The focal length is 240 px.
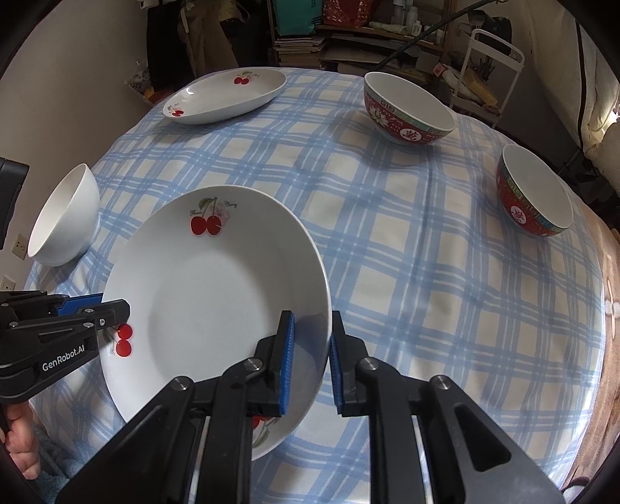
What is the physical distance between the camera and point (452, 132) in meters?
0.242

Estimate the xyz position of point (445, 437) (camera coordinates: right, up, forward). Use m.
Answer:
(0.037, -0.049, 0.044)

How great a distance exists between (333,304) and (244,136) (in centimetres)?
20.3

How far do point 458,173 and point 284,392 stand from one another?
0.821ft

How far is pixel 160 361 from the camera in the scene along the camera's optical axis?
5.51 inches

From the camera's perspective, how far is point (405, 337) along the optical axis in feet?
0.492

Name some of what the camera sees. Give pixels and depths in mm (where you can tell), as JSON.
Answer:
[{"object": "white wire rack", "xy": [492, 73]}, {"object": "wall", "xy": [78, 69]}, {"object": "blue-and-white checked cloth", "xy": [407, 271], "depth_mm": 167}]

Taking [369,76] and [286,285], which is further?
[369,76]

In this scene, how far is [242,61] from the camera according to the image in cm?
75.8

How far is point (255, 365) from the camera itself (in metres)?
0.078

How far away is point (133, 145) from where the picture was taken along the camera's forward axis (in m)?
0.277

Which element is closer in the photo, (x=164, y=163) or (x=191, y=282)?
(x=191, y=282)

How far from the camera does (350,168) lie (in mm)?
204

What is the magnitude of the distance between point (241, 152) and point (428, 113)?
228mm

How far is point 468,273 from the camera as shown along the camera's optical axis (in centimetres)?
16.2

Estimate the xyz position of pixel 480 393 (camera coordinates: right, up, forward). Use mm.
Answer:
(132, -105, 126)

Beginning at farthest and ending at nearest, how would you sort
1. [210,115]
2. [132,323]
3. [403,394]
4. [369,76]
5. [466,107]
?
[466,107], [210,115], [369,76], [132,323], [403,394]

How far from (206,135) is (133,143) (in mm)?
176
